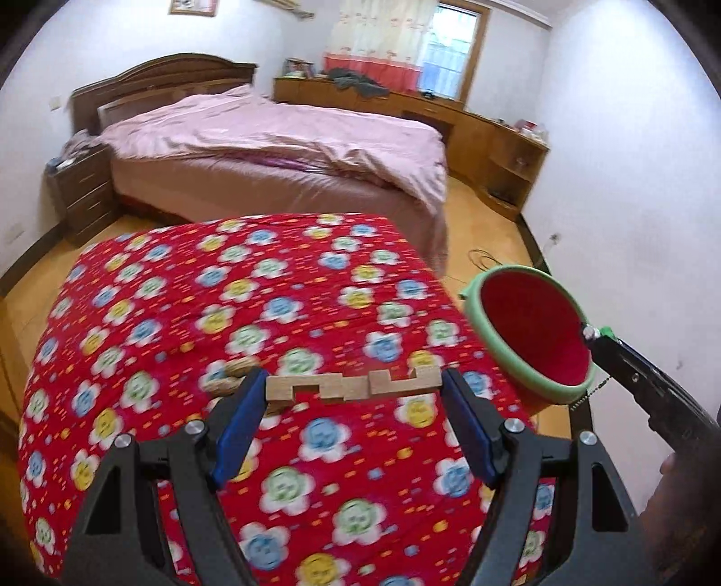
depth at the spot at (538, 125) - 1825mm
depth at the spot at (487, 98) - 2389mm
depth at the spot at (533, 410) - 293mm
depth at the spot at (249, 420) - 87mm
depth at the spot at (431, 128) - 1834mm
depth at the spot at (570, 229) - 1302mm
